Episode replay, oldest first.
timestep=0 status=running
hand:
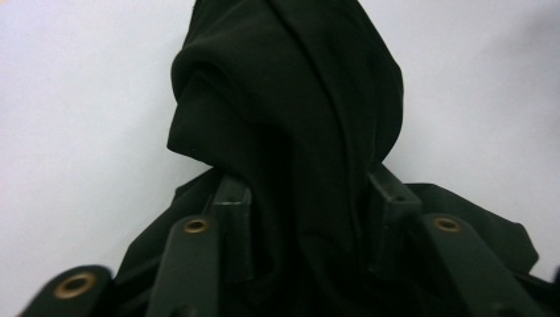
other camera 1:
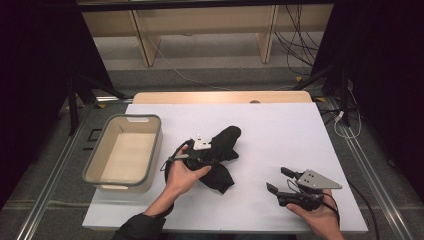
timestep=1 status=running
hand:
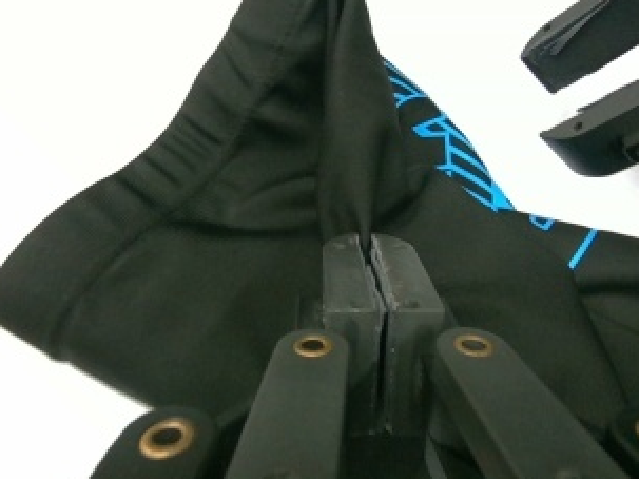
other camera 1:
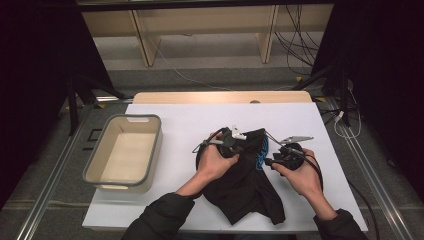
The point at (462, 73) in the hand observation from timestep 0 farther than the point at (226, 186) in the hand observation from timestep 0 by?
12.2 centimetres farther.
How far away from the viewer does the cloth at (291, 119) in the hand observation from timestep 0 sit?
8.2 centimetres or so.
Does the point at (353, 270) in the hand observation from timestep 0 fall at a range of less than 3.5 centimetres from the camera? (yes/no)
no
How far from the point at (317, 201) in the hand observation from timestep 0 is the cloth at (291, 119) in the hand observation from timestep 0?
Just about 2.5 centimetres.
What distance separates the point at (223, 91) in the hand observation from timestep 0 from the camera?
I'd estimate 9.2 centimetres.
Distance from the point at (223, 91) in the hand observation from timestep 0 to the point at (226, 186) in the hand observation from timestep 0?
That's roughly 3.1 centimetres.
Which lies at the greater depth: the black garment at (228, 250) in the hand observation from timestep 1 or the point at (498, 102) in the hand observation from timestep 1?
Farther: the point at (498, 102) in the hand observation from timestep 1
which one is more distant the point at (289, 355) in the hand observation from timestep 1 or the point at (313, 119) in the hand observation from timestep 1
The point at (313, 119) in the hand observation from timestep 1 is farther.
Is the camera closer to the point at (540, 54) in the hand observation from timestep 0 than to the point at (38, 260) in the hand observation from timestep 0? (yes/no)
no
